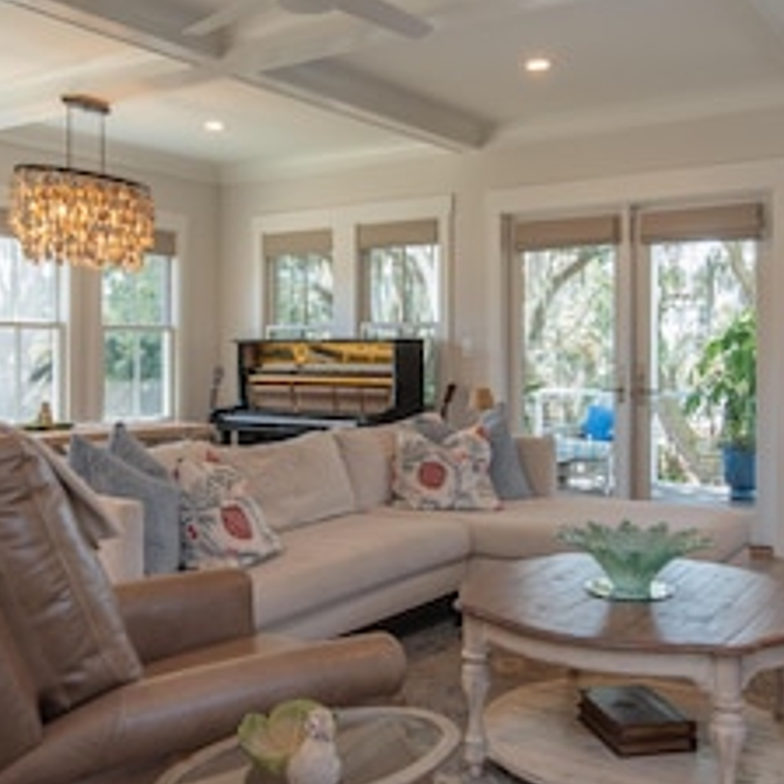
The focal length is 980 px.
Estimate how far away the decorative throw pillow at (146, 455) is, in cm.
327.4
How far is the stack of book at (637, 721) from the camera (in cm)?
266.2
